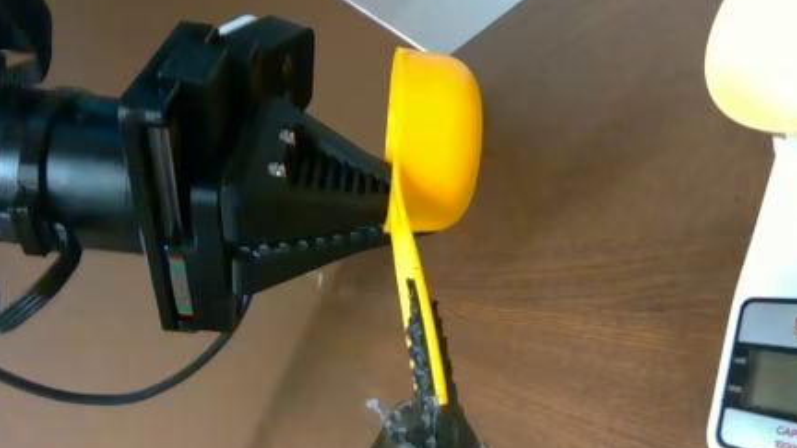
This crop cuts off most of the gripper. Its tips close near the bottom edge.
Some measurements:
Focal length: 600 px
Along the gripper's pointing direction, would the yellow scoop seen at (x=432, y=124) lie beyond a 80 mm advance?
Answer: yes
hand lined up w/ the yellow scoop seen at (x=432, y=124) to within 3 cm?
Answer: yes
